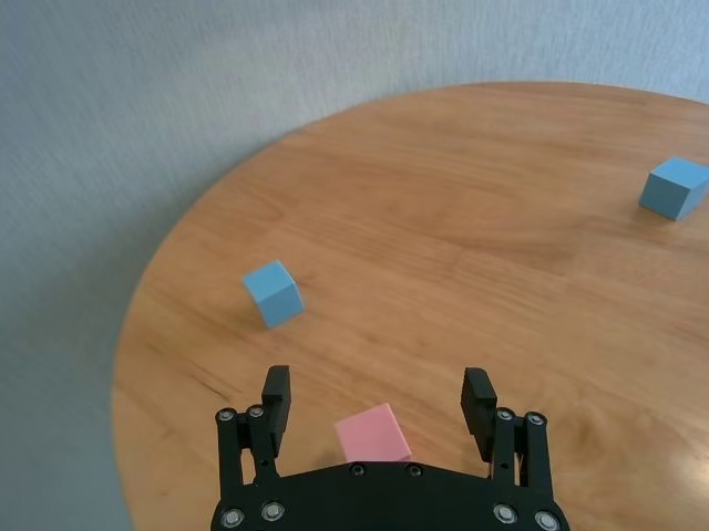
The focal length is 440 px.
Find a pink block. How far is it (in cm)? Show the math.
Location: (373, 433)
Edges: (344, 452), (400, 430)
Size in pixels = √((400 - 344)² + (452 - 430)²) = 60 px
Physical size ≈ 2.9 cm
Distance = focal length · physical size / size in pixels = 440 · 2.9 / 60 = 21.3 cm
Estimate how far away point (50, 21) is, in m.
0.369
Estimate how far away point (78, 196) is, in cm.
45.9
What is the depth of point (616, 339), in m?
0.265
